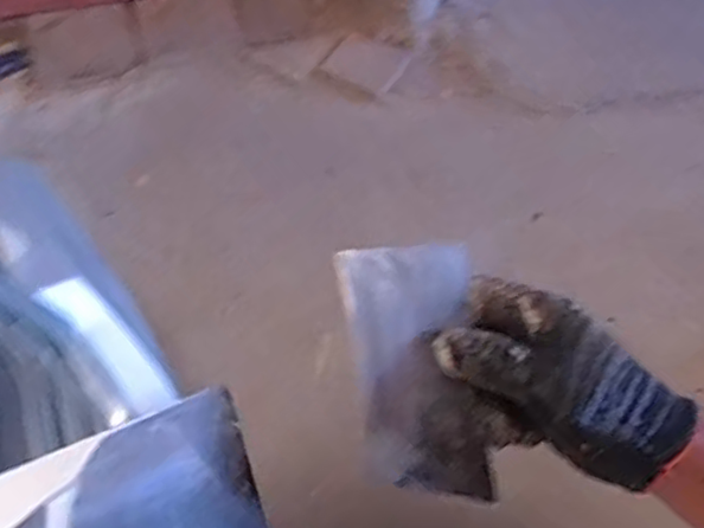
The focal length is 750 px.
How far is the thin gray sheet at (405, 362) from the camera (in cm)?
38.1
